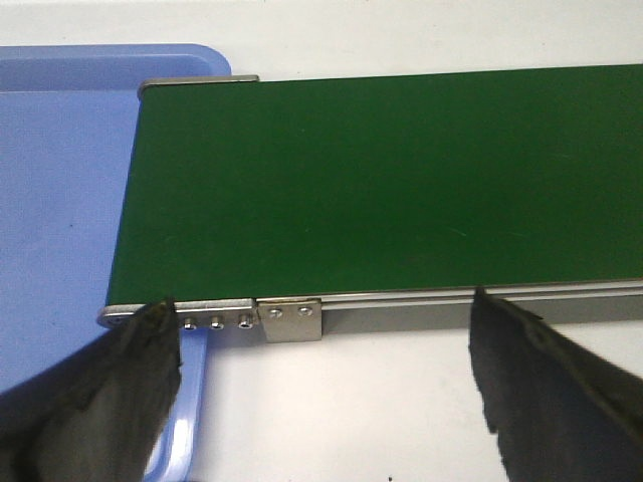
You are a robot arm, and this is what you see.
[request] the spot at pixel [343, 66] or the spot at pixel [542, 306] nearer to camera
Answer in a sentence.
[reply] Between the spot at pixel [343, 66] and the spot at pixel [542, 306], the one more in the foreground is the spot at pixel [542, 306].
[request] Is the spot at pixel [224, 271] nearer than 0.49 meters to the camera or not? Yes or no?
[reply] Yes.
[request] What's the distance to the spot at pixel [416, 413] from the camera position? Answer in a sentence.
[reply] The spot at pixel [416, 413] lies at roughly 0.277 meters from the camera.
